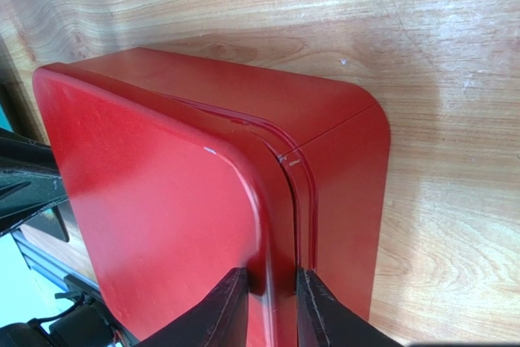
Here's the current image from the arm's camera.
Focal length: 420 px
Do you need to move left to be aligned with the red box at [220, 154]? Yes
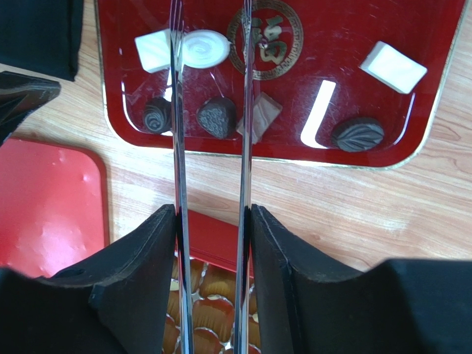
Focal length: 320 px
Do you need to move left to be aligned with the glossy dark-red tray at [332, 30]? No
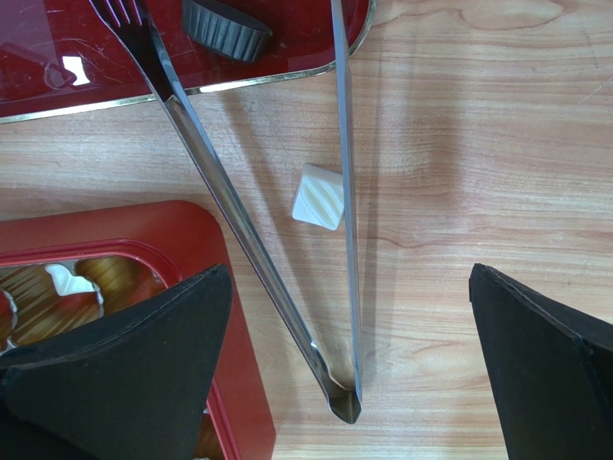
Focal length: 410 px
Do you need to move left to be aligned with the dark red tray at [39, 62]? Yes
